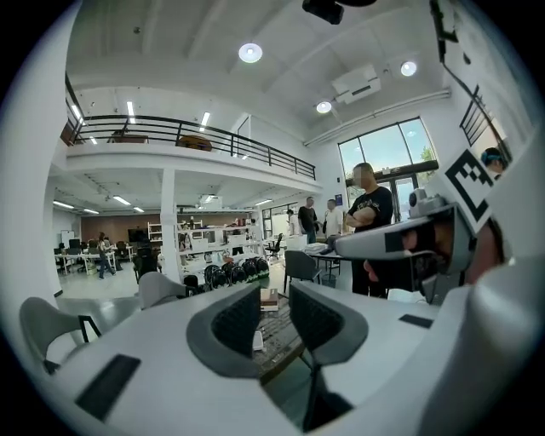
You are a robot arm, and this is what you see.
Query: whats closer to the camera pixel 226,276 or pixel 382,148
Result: Pixel 226,276
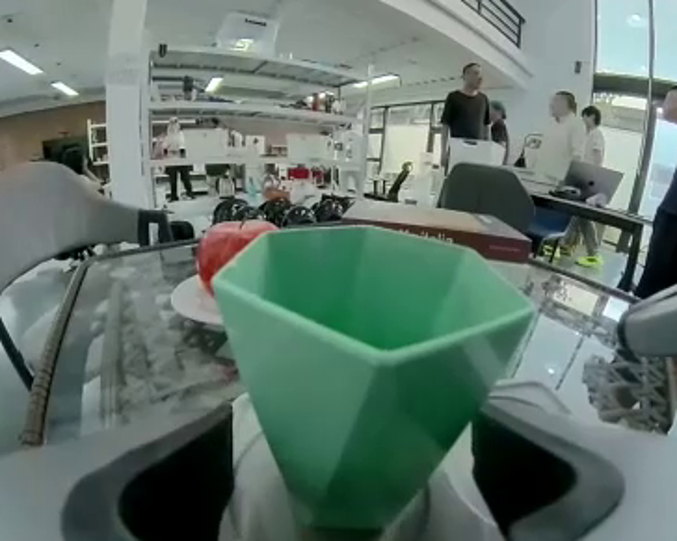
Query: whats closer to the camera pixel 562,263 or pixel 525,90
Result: Pixel 562,263
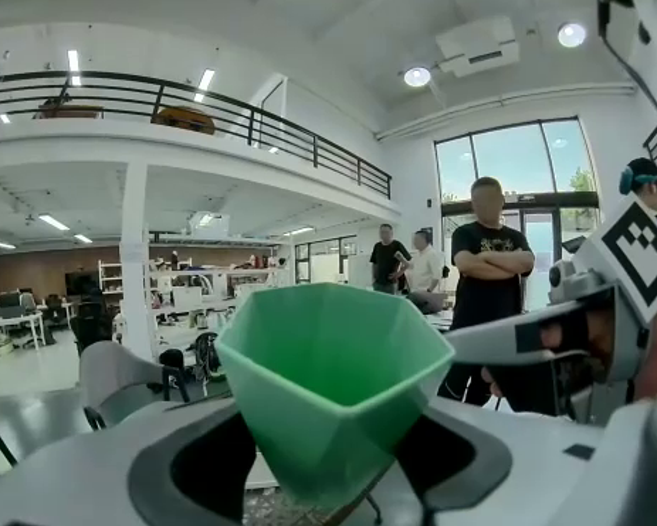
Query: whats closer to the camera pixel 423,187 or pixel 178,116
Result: Pixel 178,116
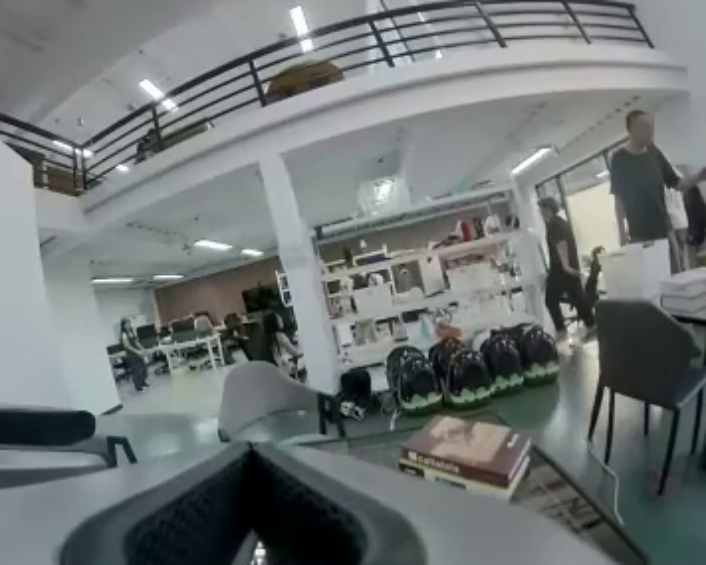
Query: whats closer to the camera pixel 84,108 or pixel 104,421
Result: Pixel 104,421
